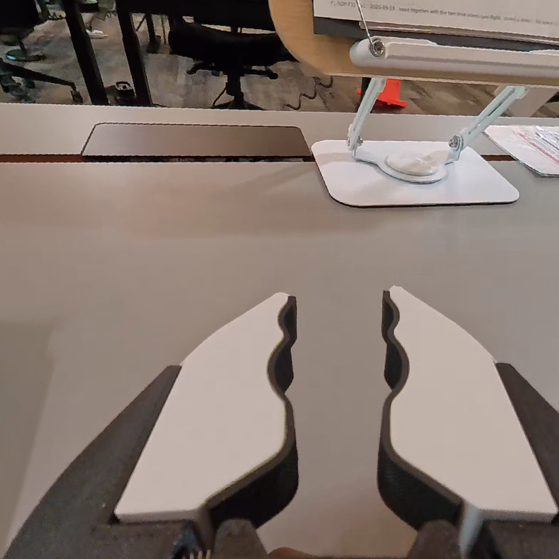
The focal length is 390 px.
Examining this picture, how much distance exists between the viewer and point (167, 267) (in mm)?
331

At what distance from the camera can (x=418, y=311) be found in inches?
4.22

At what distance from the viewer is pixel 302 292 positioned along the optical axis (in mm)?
306

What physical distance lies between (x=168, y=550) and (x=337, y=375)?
0.637ft

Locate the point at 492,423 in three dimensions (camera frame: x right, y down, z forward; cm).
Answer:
(4.2, 2.8, 6.8)

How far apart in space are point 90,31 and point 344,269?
487.2cm

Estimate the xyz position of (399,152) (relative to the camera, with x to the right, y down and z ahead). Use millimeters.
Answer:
(156, -156, 494)

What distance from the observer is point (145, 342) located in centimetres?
26.9

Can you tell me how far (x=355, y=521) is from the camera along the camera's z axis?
0.174 meters

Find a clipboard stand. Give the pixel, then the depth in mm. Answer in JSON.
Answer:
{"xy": [417, 175], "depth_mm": 450}

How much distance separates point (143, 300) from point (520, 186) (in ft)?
1.455

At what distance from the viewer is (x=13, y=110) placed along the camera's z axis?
0.581 metres

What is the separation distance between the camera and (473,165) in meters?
0.487

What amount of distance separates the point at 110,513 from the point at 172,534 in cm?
1.2

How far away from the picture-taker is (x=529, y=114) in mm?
2371
